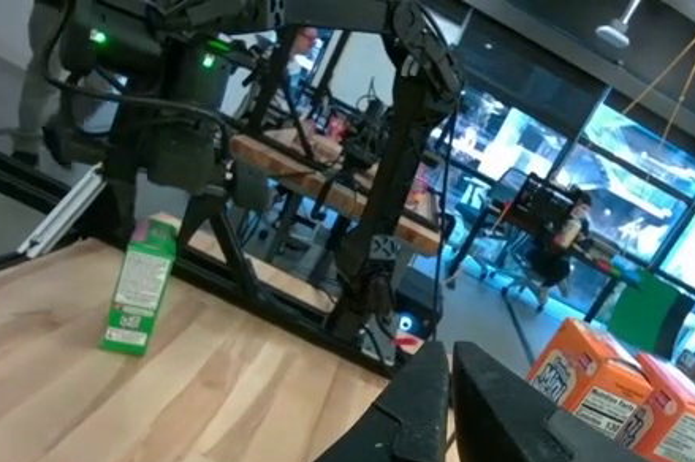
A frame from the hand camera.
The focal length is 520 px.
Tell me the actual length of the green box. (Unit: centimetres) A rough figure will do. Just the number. 14
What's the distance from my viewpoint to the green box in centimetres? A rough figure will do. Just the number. 49
